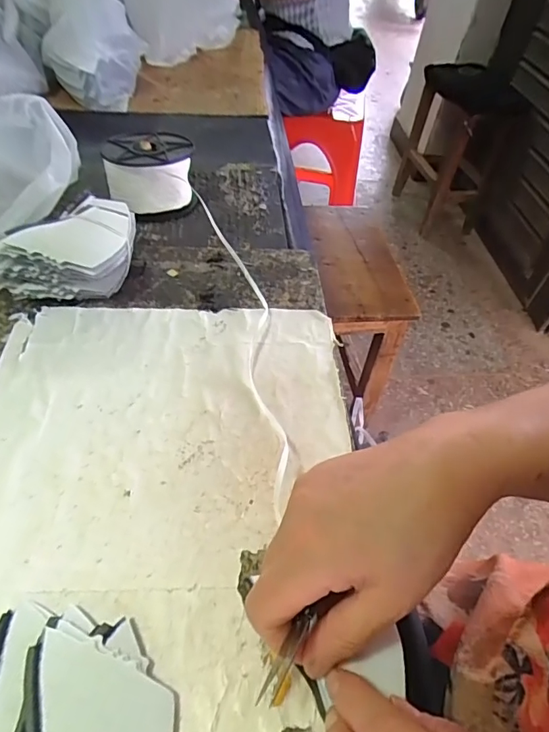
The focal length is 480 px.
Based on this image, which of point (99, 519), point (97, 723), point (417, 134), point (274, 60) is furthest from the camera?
point (417, 134)

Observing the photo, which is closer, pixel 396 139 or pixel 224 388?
pixel 224 388

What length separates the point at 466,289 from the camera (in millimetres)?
1712

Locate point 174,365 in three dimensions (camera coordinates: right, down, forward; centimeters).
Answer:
(-7.8, -0.1, 36.8)

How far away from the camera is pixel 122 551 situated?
0.274 meters

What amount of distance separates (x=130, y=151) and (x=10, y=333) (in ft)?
0.748

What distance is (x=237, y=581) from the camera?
0.876ft

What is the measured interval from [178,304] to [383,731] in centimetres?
32.3

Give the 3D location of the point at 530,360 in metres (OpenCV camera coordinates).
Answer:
(0.793, -0.017, 1.474)

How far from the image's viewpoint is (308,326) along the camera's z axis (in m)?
0.408

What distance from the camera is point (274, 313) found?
16.30 inches

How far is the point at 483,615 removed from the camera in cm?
36.4

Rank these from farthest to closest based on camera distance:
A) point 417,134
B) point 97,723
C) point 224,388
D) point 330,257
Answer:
1. point 417,134
2. point 330,257
3. point 224,388
4. point 97,723

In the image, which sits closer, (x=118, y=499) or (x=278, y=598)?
(x=278, y=598)

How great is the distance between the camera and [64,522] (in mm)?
280

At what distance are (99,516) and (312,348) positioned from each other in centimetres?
20.1

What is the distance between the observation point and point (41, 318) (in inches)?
15.23

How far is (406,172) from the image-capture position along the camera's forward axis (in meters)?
2.119

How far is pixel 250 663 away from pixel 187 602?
0.146ft

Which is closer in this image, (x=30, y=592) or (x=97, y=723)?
(x=97, y=723)

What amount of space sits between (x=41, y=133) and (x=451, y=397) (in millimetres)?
1213

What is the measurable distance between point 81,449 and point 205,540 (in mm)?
102

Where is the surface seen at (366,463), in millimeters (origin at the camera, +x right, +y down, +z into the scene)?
(46, 49, 237)
